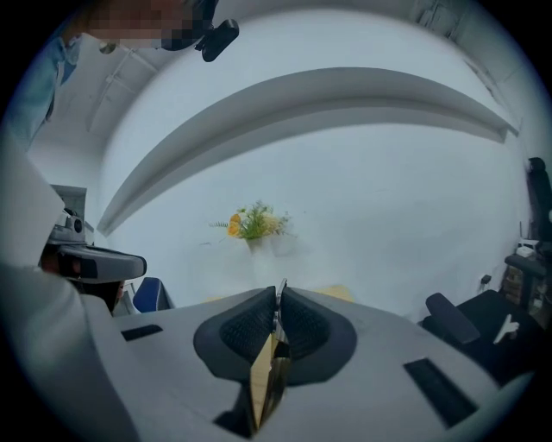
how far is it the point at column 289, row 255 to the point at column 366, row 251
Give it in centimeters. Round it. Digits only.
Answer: 29
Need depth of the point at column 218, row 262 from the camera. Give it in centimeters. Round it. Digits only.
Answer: 56
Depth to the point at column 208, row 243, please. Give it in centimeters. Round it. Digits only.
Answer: 57
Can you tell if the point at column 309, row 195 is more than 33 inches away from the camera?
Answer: No.
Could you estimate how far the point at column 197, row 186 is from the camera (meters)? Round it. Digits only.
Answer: 0.60
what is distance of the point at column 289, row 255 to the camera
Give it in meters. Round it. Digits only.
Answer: 0.48
